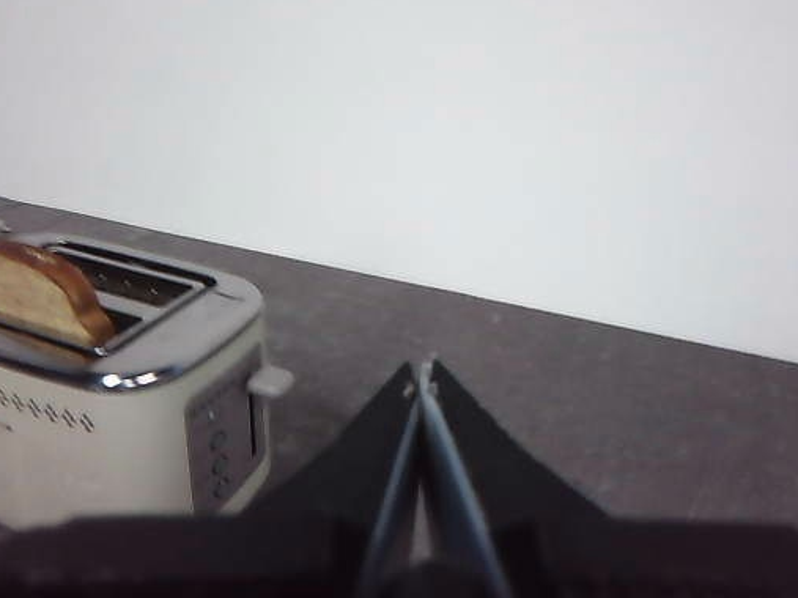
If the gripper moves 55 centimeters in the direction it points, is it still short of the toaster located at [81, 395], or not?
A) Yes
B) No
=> B
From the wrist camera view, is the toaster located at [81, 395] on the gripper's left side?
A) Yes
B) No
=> A
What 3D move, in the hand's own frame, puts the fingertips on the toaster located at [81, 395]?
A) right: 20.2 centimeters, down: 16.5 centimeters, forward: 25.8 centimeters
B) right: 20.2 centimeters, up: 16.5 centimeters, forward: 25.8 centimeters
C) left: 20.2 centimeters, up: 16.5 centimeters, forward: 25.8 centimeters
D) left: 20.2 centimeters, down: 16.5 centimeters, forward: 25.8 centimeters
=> D
